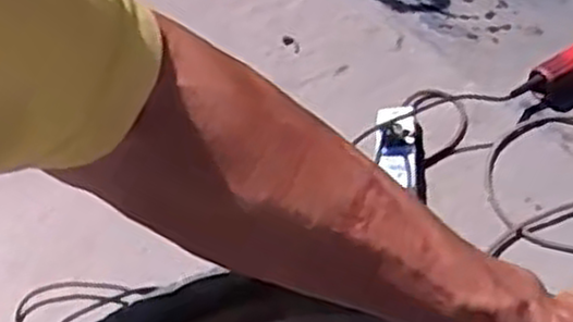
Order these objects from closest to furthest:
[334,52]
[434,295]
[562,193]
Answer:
1. [434,295]
2. [562,193]
3. [334,52]

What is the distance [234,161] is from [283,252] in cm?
5.3

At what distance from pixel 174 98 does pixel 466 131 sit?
106.6cm

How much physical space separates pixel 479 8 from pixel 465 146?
0.296 metres

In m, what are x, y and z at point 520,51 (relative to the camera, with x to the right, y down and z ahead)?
(0.398, -0.187, 1.478)

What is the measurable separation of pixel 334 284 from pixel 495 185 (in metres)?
0.915

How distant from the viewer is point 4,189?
1.406m

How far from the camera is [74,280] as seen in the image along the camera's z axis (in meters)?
1.319

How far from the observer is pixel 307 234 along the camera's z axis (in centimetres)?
39.6

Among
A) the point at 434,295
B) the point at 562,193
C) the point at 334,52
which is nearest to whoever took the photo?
the point at 434,295

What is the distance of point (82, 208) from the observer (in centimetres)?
134.7

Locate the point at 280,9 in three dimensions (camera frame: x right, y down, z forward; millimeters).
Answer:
(-12, -292, 1658)

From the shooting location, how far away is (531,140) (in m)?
1.345

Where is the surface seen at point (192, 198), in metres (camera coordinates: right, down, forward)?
(-0.042, 0.017, 0.384)

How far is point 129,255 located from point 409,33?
61.3 centimetres

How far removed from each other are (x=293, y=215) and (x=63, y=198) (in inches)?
40.76

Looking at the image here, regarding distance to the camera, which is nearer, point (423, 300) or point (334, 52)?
point (423, 300)

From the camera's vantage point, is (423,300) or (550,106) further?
(550,106)

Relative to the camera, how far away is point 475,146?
1372mm

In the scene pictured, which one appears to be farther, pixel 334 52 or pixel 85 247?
pixel 334 52

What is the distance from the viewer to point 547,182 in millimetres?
1297

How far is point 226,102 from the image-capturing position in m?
0.379

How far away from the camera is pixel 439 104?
4.458 feet
